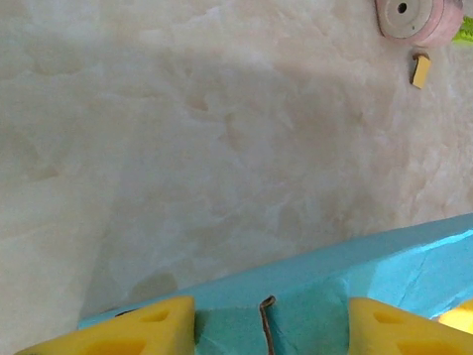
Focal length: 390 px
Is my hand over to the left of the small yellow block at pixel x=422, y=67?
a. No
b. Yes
b
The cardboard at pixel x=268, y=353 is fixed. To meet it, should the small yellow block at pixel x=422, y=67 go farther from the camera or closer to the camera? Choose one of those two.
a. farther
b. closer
b
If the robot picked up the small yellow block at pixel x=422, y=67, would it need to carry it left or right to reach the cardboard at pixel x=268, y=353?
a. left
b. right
a
